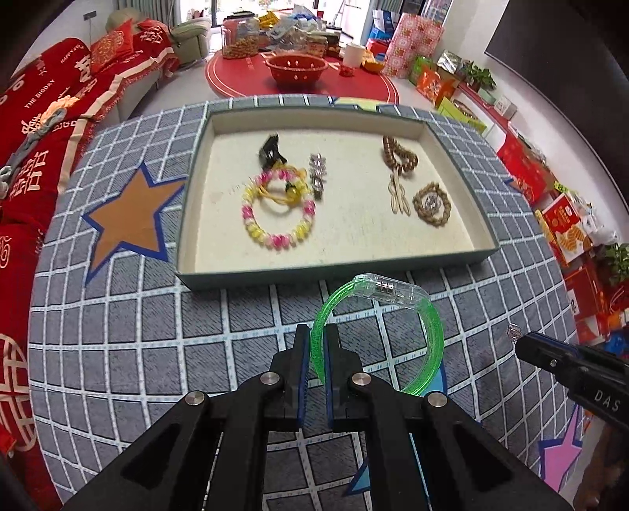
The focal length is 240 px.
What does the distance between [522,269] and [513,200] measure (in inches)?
5.40

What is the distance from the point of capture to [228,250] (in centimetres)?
18.7

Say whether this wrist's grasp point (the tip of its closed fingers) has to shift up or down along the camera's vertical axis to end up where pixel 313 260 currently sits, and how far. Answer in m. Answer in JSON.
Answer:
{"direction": "up", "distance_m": 0.042}

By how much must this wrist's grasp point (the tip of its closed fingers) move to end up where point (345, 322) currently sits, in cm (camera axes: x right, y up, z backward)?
(2.2, -0.5, -4.8)

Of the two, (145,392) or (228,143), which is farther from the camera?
(228,143)

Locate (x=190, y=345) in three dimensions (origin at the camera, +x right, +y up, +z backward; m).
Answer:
(-0.093, -0.056, -0.155)

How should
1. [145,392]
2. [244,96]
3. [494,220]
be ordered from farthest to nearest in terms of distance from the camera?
[244,96], [494,220], [145,392]

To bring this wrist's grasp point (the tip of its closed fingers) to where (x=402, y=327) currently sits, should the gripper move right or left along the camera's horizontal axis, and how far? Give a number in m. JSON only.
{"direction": "right", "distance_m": 0.068}

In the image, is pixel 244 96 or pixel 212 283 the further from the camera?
pixel 244 96

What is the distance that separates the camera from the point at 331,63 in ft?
2.255

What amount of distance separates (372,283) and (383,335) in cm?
7.5

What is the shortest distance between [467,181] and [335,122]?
0.175m

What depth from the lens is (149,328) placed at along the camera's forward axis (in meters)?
0.153

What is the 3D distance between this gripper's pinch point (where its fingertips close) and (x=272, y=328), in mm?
51

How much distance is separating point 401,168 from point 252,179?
0.535ft

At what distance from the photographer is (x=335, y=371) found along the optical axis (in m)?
0.083

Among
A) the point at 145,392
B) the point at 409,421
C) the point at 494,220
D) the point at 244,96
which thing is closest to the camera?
the point at 409,421

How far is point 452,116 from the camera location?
1.361 metres

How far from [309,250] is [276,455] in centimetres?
16.0

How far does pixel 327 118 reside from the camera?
0.846 feet

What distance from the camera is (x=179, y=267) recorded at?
5.74 inches

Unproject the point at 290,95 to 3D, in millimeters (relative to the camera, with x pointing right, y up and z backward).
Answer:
(-43, 273, -309)

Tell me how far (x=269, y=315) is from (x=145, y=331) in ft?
0.340

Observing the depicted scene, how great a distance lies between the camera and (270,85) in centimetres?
53.8

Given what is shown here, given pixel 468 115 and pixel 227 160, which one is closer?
pixel 227 160

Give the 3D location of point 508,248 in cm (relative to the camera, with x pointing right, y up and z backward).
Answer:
(24.9, 2.7, -24.3)

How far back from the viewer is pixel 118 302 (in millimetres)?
155
